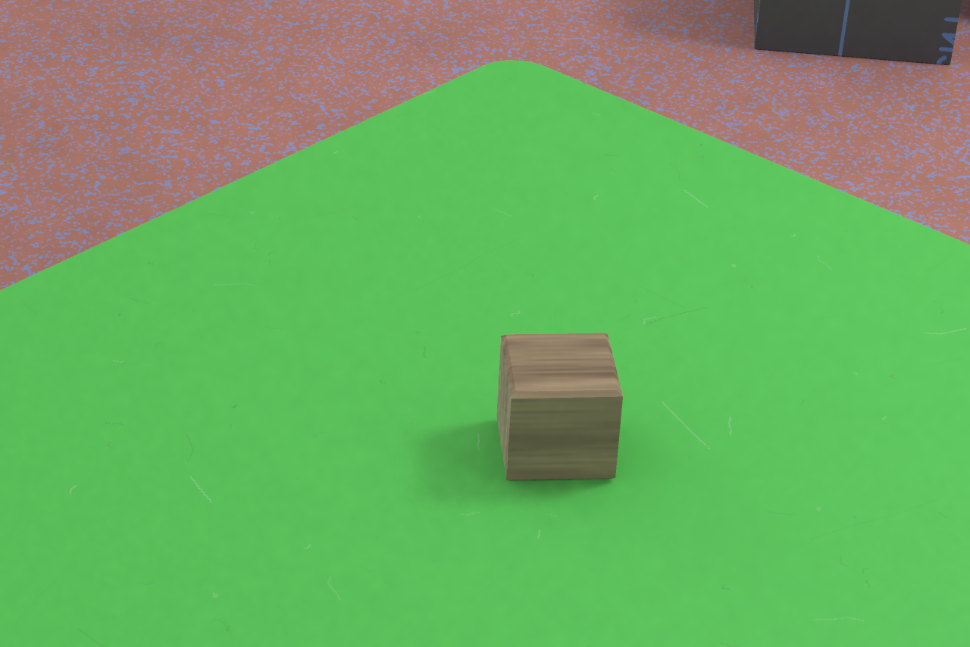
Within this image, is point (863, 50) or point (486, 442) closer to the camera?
point (486, 442)

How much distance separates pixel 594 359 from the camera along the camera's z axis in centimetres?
59.7

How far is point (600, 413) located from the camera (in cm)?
58.7

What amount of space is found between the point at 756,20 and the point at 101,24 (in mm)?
273

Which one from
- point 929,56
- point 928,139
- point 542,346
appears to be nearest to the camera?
point 542,346

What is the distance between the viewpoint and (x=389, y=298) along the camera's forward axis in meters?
0.680

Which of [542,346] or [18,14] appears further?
[18,14]

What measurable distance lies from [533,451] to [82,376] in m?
0.147

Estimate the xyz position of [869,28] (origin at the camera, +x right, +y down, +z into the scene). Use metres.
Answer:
(0.159, -0.122, 0.842)

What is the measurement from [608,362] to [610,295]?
94 millimetres

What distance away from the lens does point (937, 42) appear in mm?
842

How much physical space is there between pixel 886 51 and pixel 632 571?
35.6 cm

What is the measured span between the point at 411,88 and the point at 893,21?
7.94 inches

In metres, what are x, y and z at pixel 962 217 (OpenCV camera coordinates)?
(0.174, -0.038, 0.742)

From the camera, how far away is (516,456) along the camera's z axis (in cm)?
59.3

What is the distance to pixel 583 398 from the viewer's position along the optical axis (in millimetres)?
583

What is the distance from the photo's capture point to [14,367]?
638mm

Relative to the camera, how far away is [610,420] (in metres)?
0.588

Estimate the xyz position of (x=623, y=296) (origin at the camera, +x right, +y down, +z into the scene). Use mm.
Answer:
(47, -9, 686)

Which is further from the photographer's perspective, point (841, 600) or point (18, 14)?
point (18, 14)

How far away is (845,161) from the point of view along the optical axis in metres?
0.774

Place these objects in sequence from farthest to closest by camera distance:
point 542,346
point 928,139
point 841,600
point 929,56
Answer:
point 929,56, point 928,139, point 542,346, point 841,600

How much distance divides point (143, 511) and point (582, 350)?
135 mm
